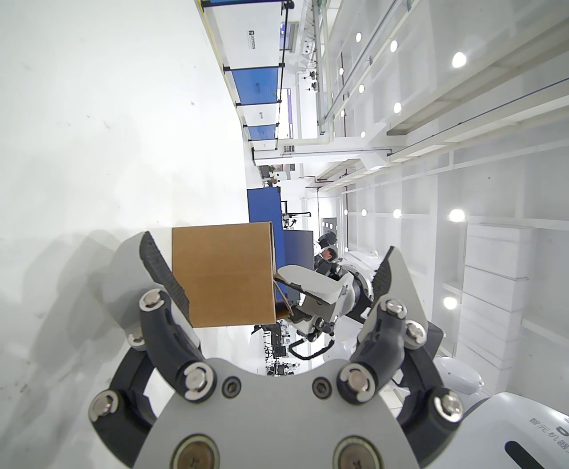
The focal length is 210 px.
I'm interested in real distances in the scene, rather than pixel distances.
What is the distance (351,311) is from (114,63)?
327 mm

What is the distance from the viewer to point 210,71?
0.32 metres

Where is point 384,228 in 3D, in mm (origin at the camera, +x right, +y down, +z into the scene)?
(3287, -347, 6470)

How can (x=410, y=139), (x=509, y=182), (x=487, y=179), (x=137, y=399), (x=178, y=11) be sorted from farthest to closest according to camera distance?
1. (x=410, y=139)
2. (x=487, y=179)
3. (x=509, y=182)
4. (x=178, y=11)
5. (x=137, y=399)

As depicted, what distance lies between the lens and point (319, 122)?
6577mm

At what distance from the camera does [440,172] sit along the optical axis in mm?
4705

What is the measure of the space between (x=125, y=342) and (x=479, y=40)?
5484 mm

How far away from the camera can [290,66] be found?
584.1 cm

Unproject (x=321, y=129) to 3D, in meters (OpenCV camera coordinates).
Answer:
(1.412, -3.515, 6.663)

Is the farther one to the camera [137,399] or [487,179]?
[487,179]

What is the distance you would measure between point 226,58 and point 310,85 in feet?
12.37

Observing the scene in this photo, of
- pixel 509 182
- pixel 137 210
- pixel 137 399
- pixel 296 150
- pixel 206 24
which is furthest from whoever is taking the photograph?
pixel 296 150

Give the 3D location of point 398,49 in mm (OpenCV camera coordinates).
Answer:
(2764, -4335, 4495)

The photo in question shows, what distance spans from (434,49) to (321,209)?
4820mm

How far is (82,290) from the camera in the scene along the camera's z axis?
8.5cm

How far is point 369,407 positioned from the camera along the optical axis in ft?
0.17

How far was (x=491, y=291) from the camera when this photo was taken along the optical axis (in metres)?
4.24

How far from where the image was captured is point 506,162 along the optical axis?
3.61 metres

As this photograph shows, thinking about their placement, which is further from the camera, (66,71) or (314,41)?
(314,41)

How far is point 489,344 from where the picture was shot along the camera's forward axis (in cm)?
429.9

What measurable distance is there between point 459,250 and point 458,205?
3.537 ft

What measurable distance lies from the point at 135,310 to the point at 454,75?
18.408 ft

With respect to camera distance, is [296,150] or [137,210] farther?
[296,150]
